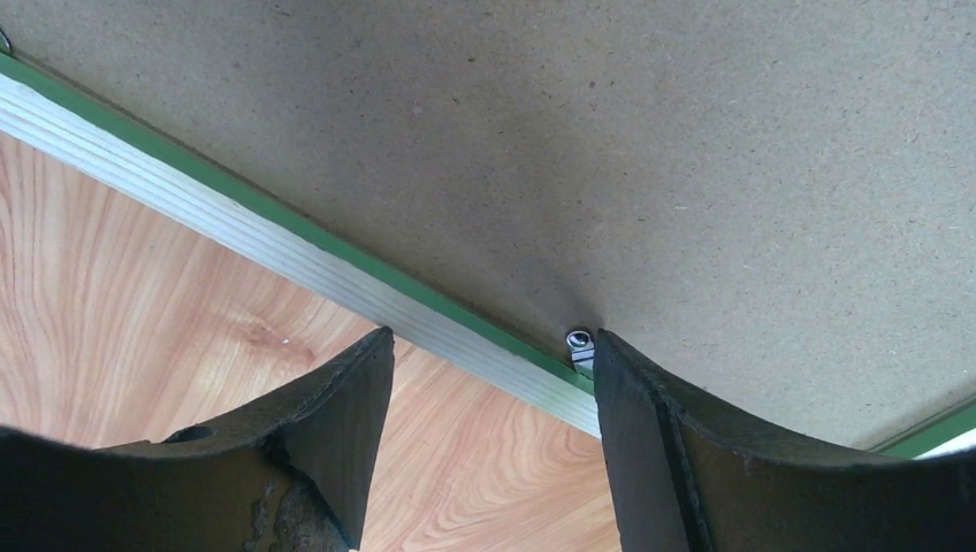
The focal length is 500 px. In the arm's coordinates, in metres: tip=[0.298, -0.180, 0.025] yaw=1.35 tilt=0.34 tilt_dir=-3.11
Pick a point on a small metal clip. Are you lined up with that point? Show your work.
Small metal clip: at (579, 343)
Where the gripper would land: (492, 336)
Offset right in the picture ≈ 0.027 m
Offset up in the picture ≈ -0.004 m
Picture right, in the arm's axes = (cos(yaw), sin(yaw)) = (cos(1.35), sin(1.35)) = (0.219, 0.976)
Picture up, in the arm's axes = (-sin(yaw), cos(yaw)) = (-0.976, 0.219)
Move = offset right × picture right + offset up × picture up = 0.027 × (0.219, 0.976) + (-0.004) × (-0.976, 0.219) = (0.010, 0.025) m
Target = tip + move = (0.298, -0.180) + (0.010, 0.025) = (0.308, -0.155) m
Distance to move = √(0.010² + 0.025²) = 0.027 m
Lined up (within 0.02 m)? 0.027 ≥ 0.02, so no
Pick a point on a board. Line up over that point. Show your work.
Board: at (633, 150)
Where the gripper would land: (492, 336)
Offset right in the picture ≈ 0.033 m
Offset up in the picture ≈ 0.059 m
Picture right, in the arm's axes = (cos(yaw), sin(yaw)) = (cos(1.35), sin(1.35)) = (0.219, 0.976)
Picture up, in the arm's axes = (-sin(yaw), cos(yaw)) = (-0.976, 0.219)
Move = offset right × picture right + offset up × picture up = 0.033 × (0.219, 0.976) + 0.059 × (-0.976, 0.219) = (-0.050, 0.045) m
Target = tip + move = (0.298, -0.180) + (-0.050, 0.045) = (0.248, -0.135) m
Distance to move = √((-0.050)² + 0.045²) = 0.067 m
Lined up to begin with (within 0.02 m)? 0.067 ≥ 0.02, so no
